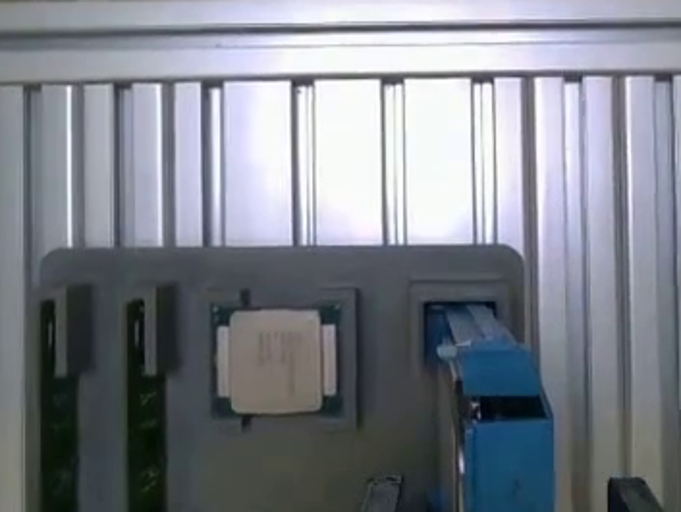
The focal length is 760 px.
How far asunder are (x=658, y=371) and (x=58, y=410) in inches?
9.78

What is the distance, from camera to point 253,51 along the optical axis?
0.34 metres

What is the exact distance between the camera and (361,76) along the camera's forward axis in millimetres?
330

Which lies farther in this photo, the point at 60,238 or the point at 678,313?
the point at 60,238

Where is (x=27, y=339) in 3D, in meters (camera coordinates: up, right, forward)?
(-0.035, -0.134, 0.352)

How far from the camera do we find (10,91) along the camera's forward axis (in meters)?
0.35

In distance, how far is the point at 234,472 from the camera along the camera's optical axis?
0.33 metres

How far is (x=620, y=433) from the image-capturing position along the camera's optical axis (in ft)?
1.05

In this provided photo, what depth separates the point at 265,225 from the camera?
1.106 feet

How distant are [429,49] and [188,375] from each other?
17.3 centimetres

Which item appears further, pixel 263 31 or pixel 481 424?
pixel 263 31

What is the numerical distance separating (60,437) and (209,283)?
0.08 meters

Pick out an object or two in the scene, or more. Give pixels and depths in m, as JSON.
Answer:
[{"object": "small square CPU chip", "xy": [278, 364], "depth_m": 0.317}]

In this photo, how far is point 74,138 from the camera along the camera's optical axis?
0.35 m

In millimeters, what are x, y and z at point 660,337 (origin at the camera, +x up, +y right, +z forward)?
(-36, 139, 317)

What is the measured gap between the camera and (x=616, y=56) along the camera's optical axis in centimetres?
31.4
